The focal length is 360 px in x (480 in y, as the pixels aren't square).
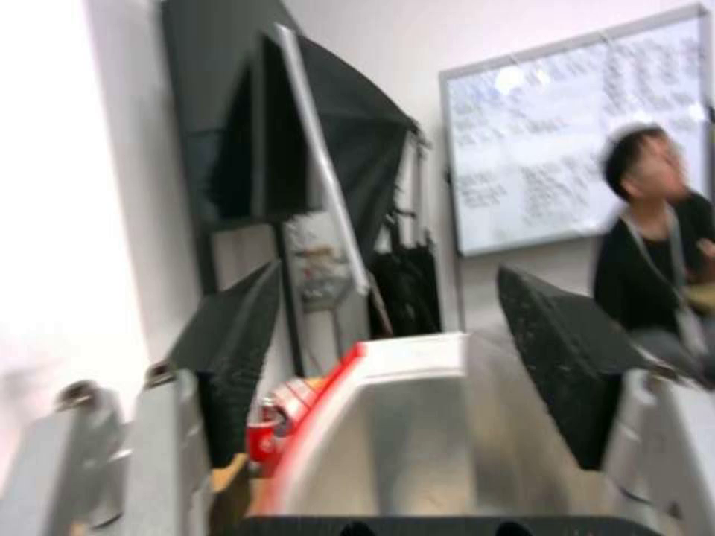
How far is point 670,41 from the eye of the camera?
2.072m

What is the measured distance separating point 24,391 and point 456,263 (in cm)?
226.7

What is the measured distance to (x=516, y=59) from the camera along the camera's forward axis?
7.417 ft

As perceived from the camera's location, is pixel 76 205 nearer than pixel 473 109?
Yes

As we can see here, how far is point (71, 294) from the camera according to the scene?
2.535 feet

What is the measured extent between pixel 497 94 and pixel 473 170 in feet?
1.267

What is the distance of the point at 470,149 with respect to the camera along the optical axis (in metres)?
2.376

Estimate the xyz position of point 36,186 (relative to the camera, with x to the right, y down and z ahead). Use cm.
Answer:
(-68.0, -13.1, 74.9)

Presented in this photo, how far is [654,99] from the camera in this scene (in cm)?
212.4

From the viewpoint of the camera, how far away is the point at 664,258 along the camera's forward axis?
4.472ft

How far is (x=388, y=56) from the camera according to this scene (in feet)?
8.068

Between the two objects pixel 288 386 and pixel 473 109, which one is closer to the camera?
pixel 288 386

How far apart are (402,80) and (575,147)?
3.772ft

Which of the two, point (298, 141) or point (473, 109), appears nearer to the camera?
point (298, 141)

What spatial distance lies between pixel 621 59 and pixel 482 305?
1.420 metres

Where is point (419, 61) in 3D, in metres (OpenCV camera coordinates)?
(0.398, -1.046, 2.413)

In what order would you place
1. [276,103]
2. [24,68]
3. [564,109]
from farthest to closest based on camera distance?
[564,109], [276,103], [24,68]

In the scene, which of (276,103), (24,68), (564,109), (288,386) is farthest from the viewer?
(564,109)

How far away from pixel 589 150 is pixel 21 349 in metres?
2.713

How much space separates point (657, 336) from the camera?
1.380 metres

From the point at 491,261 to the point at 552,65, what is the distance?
1.019 m

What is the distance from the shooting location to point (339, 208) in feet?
3.796

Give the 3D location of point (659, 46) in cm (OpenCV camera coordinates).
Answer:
(174.2, -97.5, 208.8)
